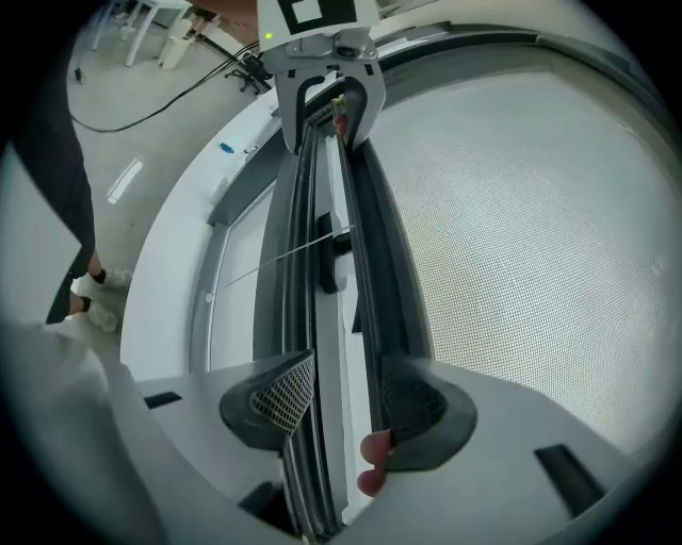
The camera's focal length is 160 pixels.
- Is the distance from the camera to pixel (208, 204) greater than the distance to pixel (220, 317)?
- yes
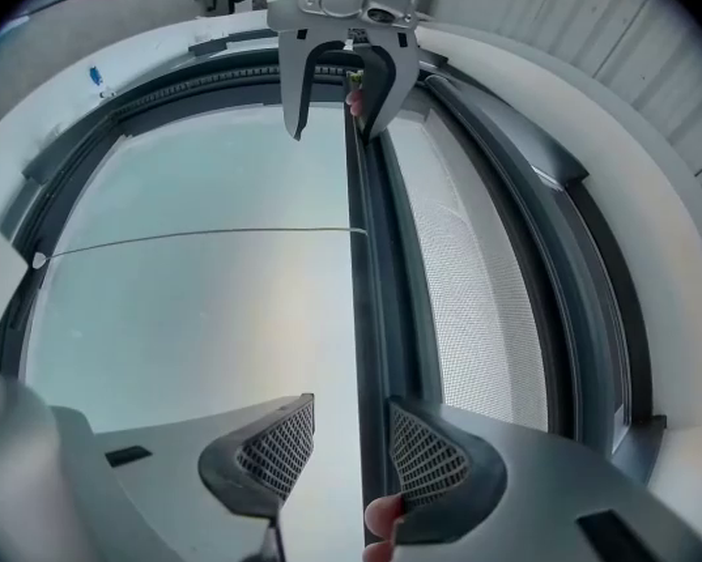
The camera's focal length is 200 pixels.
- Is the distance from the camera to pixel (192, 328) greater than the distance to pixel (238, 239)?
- no
